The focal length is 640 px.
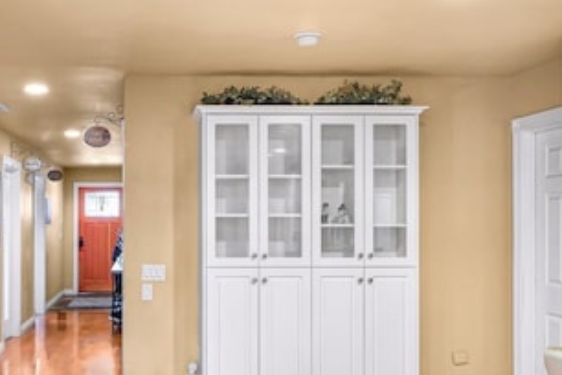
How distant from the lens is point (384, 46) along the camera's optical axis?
13.2 feet

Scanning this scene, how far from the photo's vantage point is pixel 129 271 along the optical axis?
447 centimetres

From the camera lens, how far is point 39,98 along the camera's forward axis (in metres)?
5.07

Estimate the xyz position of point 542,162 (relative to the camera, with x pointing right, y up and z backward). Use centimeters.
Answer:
(176, 16, -483)

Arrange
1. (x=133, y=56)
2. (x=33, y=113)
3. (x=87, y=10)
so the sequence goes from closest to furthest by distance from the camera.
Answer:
(x=87, y=10), (x=133, y=56), (x=33, y=113)

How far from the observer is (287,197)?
14.6ft

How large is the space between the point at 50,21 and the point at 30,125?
144 inches

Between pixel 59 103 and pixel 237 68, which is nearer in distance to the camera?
pixel 237 68

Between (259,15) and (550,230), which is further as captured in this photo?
(550,230)

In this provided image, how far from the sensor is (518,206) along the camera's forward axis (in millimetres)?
4913

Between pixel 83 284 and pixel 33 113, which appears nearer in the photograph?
pixel 33 113

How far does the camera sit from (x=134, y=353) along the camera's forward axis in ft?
14.6

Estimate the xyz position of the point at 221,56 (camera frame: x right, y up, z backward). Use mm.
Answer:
(-389, 824, -4066)

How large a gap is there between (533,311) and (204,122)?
8.73 feet

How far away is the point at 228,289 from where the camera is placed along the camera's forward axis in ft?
14.1

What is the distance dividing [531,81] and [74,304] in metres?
7.92

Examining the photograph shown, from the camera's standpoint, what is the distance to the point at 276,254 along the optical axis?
438 centimetres

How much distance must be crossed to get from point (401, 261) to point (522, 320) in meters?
1.04

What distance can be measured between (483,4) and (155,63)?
198 cm

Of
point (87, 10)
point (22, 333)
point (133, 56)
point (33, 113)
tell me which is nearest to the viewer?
point (87, 10)

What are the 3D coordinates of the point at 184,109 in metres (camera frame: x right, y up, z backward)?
(-0.71, 0.56, -4.60)

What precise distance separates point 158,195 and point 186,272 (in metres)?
0.59

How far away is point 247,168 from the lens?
4.37 metres
